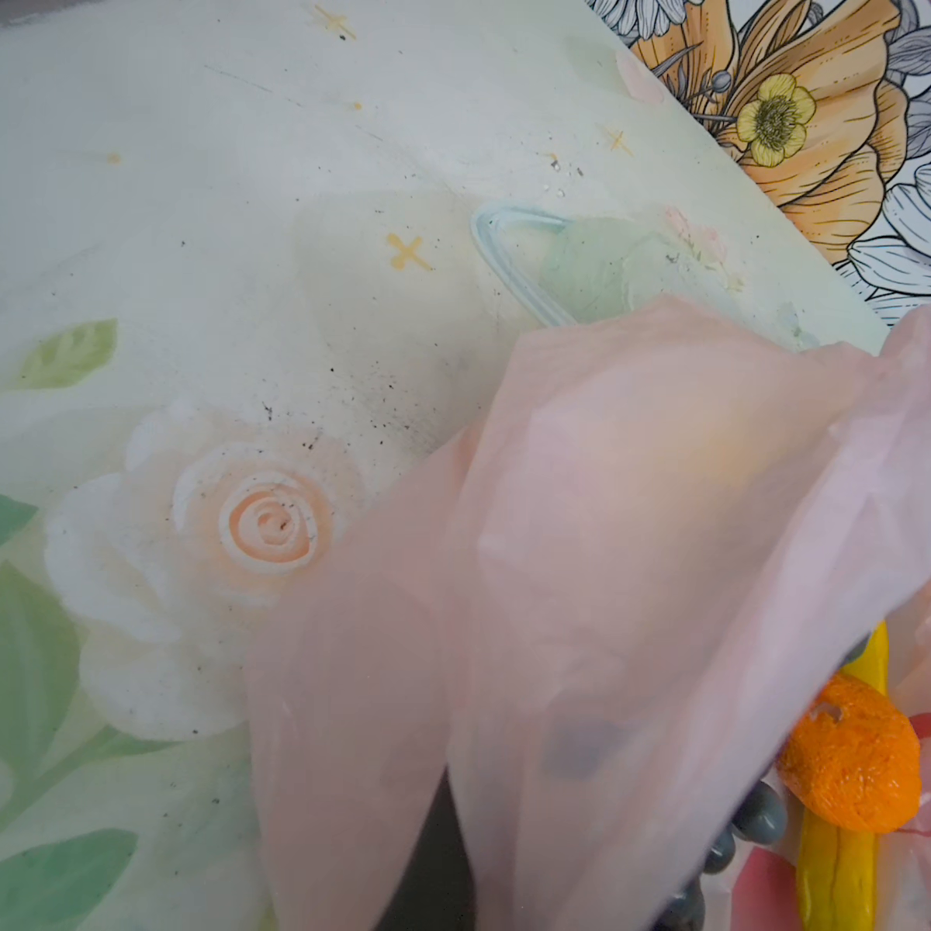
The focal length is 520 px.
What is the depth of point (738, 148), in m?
0.46
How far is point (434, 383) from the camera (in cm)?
22.7
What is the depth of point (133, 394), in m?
0.17
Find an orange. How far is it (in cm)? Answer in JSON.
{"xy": [852, 754], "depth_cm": 20.2}
